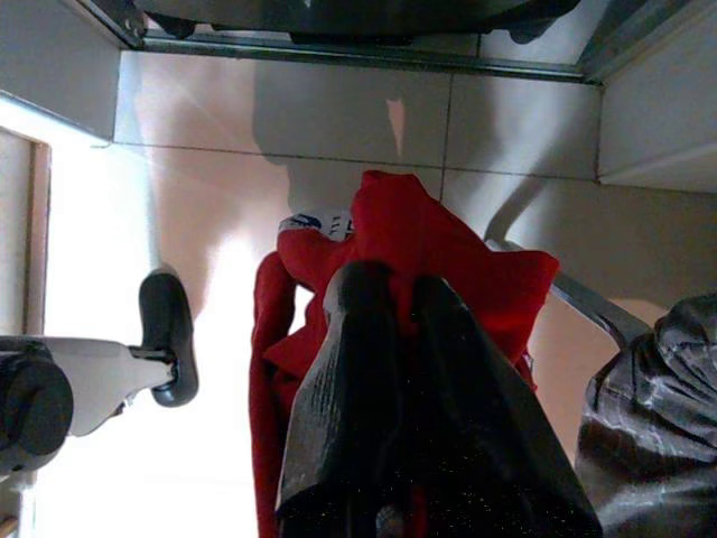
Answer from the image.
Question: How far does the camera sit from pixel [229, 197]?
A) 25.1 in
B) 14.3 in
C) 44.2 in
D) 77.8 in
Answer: A) 25.1 in

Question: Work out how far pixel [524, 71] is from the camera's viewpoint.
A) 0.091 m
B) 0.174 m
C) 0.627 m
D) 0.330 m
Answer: C) 0.627 m

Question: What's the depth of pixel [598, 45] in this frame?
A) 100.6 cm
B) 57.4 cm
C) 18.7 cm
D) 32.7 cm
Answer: B) 57.4 cm

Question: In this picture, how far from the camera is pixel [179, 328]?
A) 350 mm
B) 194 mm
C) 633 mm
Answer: C) 633 mm

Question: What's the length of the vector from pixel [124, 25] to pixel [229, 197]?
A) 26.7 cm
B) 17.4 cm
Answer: A) 26.7 cm

